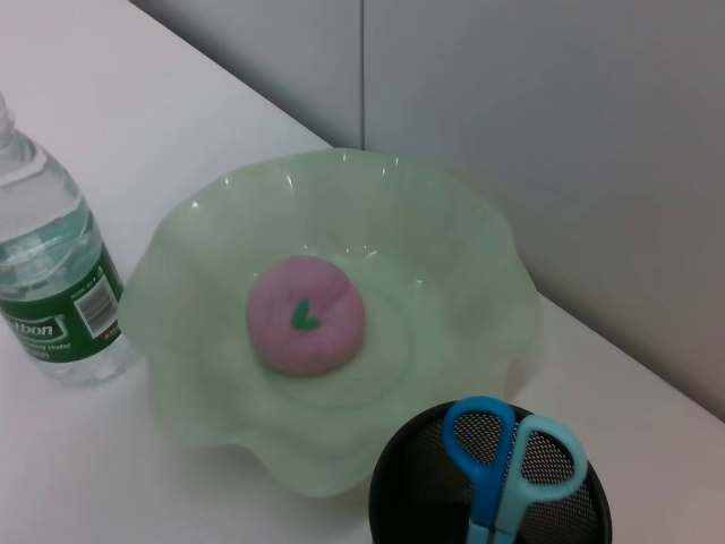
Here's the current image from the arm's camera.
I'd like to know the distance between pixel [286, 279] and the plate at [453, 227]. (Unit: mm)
Somewhere around 108 millimeters.
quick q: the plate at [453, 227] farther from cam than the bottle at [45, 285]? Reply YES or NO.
YES
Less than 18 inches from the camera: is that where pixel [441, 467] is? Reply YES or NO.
YES
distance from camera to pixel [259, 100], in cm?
Roughly 55.5 centimeters.
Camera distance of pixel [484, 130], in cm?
40.1 centimeters or so.
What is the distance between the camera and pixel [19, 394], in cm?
38.2 centimeters.
